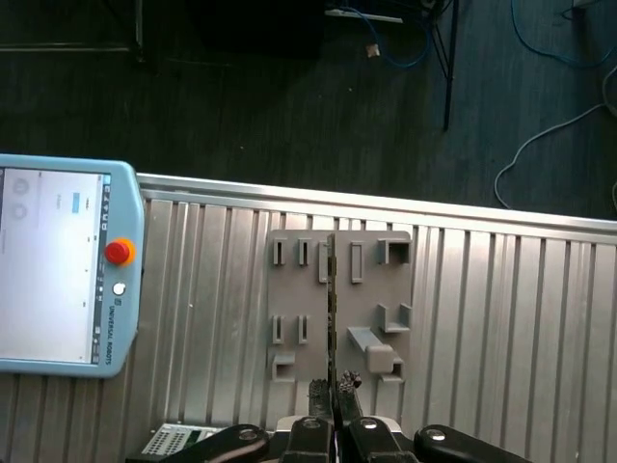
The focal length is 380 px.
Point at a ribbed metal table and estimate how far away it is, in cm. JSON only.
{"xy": [501, 319], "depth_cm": 57.0}
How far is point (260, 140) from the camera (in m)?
1.371
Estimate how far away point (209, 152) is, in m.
1.365
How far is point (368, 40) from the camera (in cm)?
140.6
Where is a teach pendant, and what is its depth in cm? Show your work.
Location: (57, 265)
Edges: (72, 158), (72, 375)
Span in the image = 375 - 158 = 217 px
Actual span ~ 29.3 cm
Depth = focal length * actual span / span in the image = 380 * 29.3 / 217 = 51.3 cm
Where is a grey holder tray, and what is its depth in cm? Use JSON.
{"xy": [371, 289], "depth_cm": 55.7}
